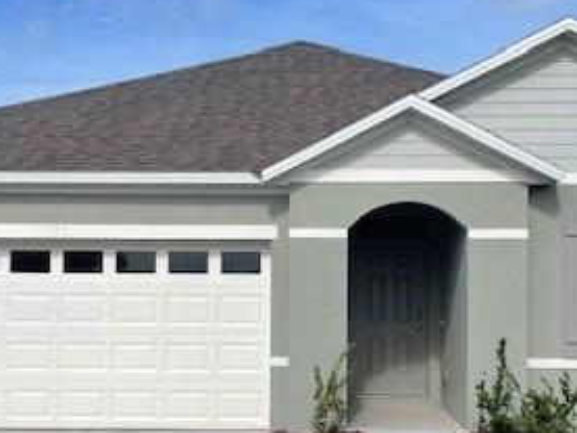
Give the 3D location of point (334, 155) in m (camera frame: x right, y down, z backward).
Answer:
(0.53, -0.70, -10.87)

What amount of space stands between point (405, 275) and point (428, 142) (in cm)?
311

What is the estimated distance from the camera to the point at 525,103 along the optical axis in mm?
11518

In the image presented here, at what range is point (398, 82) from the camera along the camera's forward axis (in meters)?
15.1

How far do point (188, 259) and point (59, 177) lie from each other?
1.80m

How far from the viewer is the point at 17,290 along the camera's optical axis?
37.4 feet

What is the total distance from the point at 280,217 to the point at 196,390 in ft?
7.63

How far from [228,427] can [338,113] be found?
16.0 feet

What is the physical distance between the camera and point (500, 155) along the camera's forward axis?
1075cm

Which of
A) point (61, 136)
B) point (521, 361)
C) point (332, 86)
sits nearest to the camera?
point (521, 361)

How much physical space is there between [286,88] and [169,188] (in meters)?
4.30

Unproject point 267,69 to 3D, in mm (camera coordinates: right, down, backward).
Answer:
(-349, -2447, -16033)

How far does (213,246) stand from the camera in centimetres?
1141

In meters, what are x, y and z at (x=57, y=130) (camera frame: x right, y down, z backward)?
(-3.12, -1.15, -12.81)

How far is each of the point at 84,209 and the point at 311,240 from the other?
9.17 ft

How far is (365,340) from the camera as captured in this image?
13.5 m

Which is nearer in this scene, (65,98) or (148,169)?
(148,169)

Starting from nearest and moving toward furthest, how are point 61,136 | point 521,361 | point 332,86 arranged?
1. point 521,361
2. point 61,136
3. point 332,86

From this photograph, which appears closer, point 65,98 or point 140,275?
point 140,275

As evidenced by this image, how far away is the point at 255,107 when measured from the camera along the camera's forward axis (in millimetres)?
13944

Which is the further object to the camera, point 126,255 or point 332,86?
point 332,86

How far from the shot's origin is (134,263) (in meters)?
11.4

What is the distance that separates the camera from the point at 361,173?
10.9m
